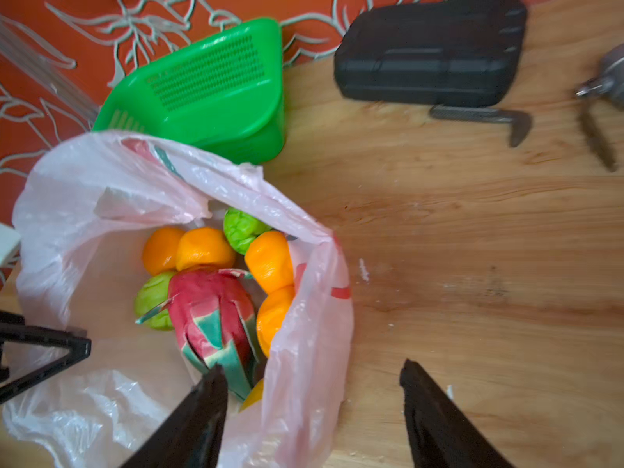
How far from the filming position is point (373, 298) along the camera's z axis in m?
0.306

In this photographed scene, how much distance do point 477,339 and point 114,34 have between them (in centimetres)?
82.6

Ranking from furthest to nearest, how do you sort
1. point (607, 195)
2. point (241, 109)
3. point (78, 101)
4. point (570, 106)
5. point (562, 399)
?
point (78, 101) > point (241, 109) > point (570, 106) > point (607, 195) > point (562, 399)

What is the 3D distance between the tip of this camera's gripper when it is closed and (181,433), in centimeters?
4.4

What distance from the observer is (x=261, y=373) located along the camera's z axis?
0.290 meters

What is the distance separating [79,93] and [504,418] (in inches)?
41.00

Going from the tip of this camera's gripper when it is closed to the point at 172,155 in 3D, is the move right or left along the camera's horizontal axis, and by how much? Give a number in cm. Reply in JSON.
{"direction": "left", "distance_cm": 11.8}

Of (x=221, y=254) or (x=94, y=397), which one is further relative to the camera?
(x=221, y=254)

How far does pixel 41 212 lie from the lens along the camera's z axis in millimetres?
235

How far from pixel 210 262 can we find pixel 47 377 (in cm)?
16.3

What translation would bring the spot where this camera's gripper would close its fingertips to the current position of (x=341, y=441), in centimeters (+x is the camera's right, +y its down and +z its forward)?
(2.9, 14.1, 16.6)

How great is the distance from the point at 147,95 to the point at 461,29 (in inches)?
22.92

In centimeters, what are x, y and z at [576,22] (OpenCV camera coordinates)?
(38.2, -28.6, 36.5)

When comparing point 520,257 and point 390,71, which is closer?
point 520,257

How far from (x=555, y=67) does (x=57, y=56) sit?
38.91 inches

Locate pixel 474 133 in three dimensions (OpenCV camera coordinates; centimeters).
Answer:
(22.0, -12.8, 34.8)

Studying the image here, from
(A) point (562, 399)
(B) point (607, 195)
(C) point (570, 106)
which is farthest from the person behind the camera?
(C) point (570, 106)

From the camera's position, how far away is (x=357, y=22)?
1.365 ft

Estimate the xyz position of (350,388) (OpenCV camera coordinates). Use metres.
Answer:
(0.041, 0.150, 0.278)

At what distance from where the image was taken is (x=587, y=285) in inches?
9.78

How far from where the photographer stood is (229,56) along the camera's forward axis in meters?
0.494

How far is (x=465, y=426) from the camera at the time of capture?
0.065 metres

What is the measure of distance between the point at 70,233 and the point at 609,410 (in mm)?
480

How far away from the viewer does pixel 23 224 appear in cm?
23.3

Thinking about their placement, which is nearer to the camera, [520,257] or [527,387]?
[527,387]

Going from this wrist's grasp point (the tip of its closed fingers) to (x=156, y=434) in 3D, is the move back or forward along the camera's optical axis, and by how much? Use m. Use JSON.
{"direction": "back", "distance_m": 0.030}

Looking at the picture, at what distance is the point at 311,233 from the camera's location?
21.6 cm
